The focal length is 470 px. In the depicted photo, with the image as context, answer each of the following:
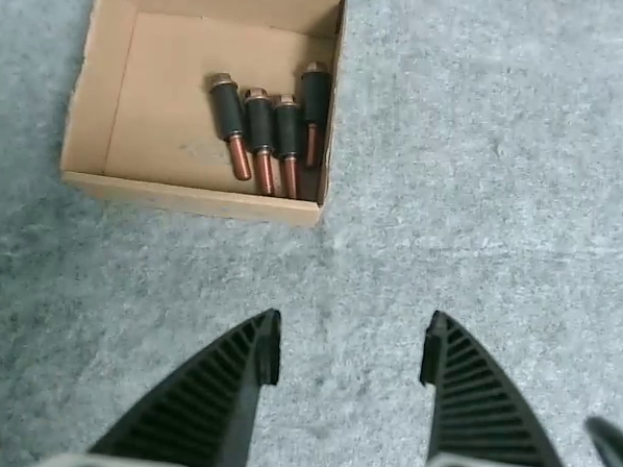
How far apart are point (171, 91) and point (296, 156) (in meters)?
0.104

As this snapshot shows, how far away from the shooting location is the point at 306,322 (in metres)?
0.311

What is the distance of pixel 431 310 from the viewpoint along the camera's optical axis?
317 millimetres

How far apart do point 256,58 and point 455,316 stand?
23.1 centimetres

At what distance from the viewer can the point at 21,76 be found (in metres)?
0.336

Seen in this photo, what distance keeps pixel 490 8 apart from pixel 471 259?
7.79 inches

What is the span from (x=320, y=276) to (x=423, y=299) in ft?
0.235

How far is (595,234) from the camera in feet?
1.092

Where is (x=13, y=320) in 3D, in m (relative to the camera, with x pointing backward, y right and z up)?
(-0.303, -0.191, -0.056)

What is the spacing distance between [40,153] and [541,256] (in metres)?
0.354

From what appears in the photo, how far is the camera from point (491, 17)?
364 millimetres

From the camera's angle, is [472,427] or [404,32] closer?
[472,427]

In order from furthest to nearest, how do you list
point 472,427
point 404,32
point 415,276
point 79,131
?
point 404,32 > point 415,276 > point 79,131 > point 472,427

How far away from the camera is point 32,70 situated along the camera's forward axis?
1.108 feet

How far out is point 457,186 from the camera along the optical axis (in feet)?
1.101

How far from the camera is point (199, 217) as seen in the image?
1.057 feet

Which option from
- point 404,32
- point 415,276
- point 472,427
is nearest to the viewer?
point 472,427

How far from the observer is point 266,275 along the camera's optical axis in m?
0.315

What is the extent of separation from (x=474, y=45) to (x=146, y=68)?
0.245 metres

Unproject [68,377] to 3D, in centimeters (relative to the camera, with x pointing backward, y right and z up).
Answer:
(-29.8, -15.3, -9.1)

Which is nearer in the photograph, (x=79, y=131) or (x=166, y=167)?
(x=79, y=131)

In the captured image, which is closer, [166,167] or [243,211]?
[243,211]

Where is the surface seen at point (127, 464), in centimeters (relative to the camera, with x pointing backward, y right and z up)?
(-7.1, -2.8, -3.5)
